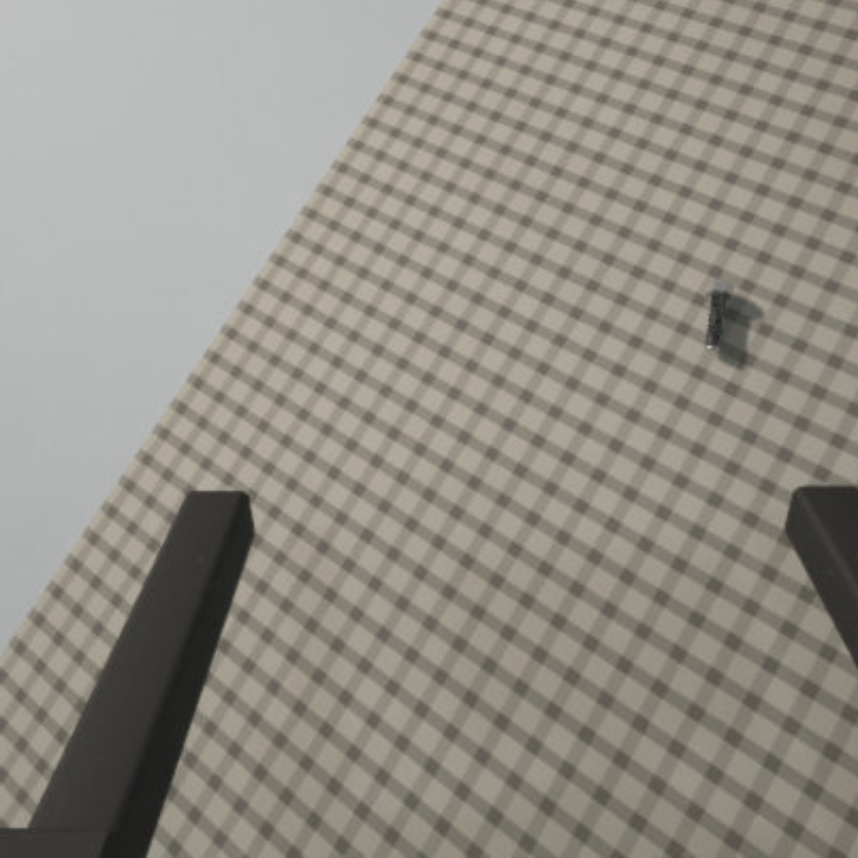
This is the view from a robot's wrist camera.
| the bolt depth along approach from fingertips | 6.4 cm |
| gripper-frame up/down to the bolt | up by 1.4 cm |
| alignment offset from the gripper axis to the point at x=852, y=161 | right by 9.6 cm / up by 4.7 cm |
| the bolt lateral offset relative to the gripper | right by 5.6 cm |
